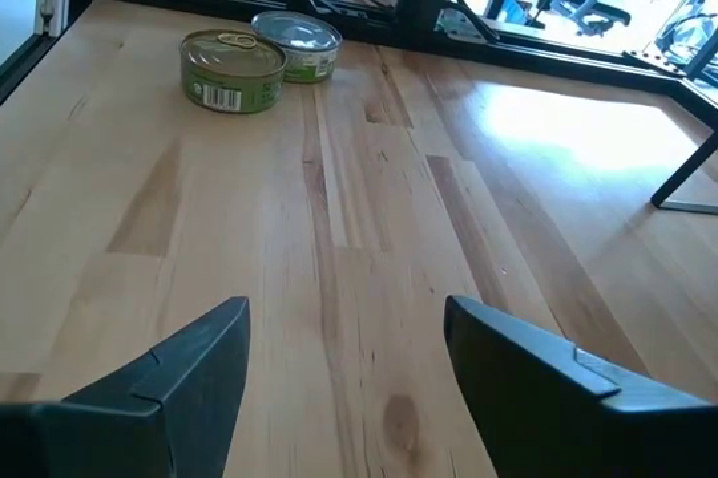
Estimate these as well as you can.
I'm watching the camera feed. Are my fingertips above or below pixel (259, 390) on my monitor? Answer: Above.
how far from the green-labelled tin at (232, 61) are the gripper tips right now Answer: 28.9 centimeters.
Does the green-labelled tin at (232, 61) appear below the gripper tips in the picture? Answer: No.
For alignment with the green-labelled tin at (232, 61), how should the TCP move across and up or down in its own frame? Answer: 7.5 centimeters left and 6.8 centimeters up.
